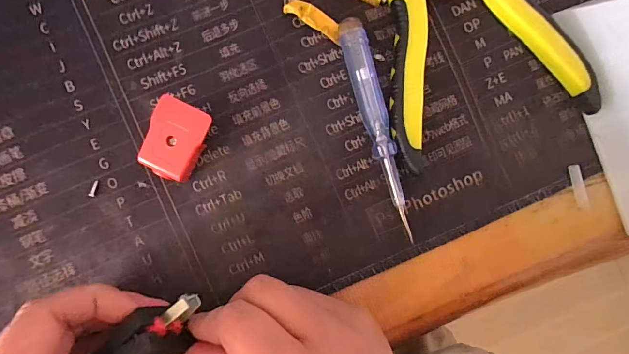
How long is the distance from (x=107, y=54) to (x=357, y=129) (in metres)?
0.143

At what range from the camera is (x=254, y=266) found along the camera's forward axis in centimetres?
21.0

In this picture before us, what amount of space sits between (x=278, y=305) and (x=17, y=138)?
16.9cm

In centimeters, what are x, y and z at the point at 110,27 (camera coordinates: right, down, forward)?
(-11.2, -8.2, 21.3)

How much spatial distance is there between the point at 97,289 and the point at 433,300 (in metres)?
0.177

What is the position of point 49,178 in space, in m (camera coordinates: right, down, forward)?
(-0.144, 0.001, 0.209)

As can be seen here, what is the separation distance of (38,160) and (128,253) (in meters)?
0.070

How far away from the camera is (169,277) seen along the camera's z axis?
0.682 feet

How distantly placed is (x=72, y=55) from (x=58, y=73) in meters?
0.012

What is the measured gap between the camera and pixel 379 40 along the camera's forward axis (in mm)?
216

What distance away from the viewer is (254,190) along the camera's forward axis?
209 millimetres

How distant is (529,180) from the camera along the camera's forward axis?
8.46 inches

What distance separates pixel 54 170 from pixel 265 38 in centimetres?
13.6

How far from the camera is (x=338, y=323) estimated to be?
16.6 cm

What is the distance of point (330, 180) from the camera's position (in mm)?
211

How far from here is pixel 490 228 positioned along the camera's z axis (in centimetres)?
21.5

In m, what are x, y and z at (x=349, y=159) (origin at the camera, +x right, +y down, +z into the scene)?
(0.020, -0.010, 0.212)

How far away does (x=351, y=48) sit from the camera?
0.201 m
